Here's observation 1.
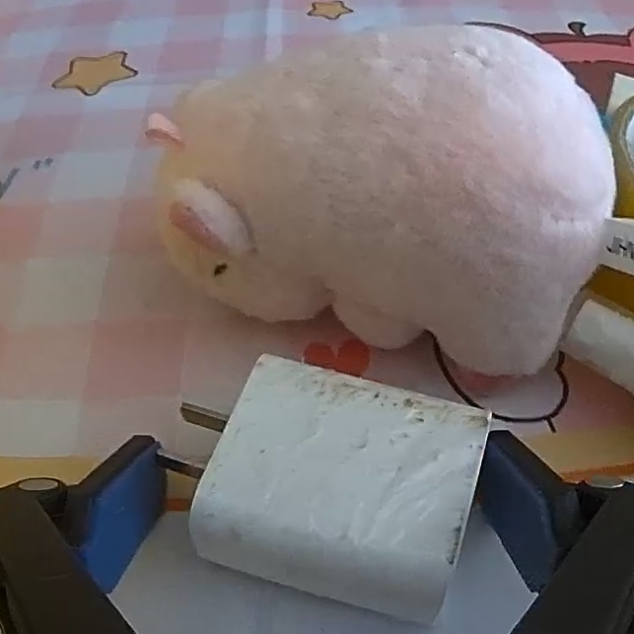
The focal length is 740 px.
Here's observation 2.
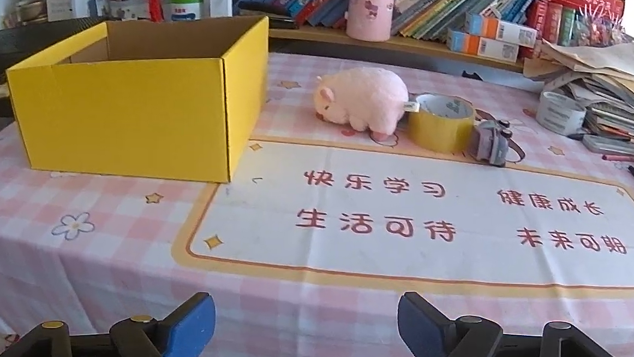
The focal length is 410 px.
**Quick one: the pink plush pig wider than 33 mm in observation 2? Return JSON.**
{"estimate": true}

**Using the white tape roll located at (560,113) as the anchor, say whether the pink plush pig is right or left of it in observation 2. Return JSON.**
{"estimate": "left"}

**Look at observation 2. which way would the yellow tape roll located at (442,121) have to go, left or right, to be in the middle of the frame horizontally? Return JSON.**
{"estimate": "left"}

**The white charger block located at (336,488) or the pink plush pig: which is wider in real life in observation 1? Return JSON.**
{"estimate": "pink plush pig"}

